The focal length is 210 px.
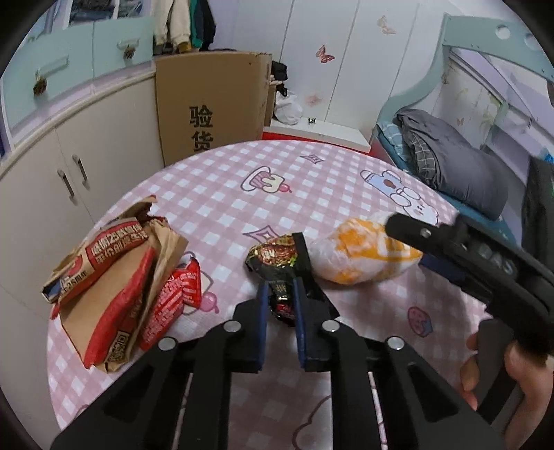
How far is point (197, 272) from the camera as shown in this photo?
134 millimetres

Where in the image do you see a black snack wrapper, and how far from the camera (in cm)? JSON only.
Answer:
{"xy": [277, 263], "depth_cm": 14.3}

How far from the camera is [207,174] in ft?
0.747

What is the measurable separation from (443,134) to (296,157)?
1.306 metres

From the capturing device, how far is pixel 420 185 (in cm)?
30.1

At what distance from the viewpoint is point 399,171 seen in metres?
0.314

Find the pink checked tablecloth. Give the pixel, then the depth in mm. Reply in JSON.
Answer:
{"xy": [222, 194], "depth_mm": 209}

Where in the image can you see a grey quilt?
(461,166)

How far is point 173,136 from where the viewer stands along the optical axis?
801 mm

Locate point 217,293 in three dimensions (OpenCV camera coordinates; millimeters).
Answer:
(-42, 43, 141)

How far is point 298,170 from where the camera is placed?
257mm

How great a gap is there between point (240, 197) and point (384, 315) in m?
0.170

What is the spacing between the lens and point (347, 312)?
144 mm

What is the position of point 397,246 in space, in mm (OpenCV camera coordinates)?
(88, 11, 139)

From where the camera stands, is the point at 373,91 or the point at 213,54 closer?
the point at 213,54

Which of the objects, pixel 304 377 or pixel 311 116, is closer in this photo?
pixel 304 377

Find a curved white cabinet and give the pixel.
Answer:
[69, 166]

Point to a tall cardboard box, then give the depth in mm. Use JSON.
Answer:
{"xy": [211, 104], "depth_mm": 699}

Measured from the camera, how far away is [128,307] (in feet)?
0.291

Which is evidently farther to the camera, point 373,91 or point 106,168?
point 373,91

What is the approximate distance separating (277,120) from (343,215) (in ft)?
3.904

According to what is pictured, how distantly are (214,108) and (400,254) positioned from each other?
83.2cm
